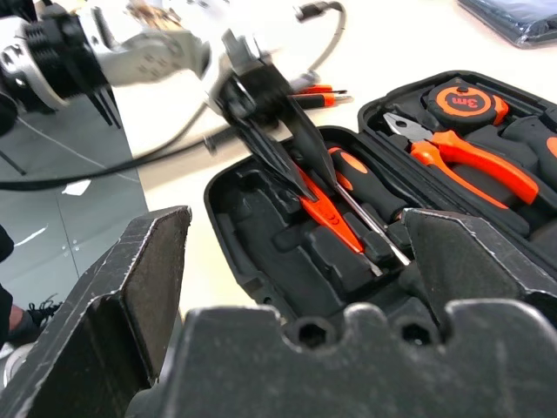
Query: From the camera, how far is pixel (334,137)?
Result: 0.301 m.
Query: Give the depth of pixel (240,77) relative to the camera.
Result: 0.261 m.
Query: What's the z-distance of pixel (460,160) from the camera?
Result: 0.262 m.
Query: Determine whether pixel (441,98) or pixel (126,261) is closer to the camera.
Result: Pixel (126,261).
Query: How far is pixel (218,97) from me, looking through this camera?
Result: 0.271 m.
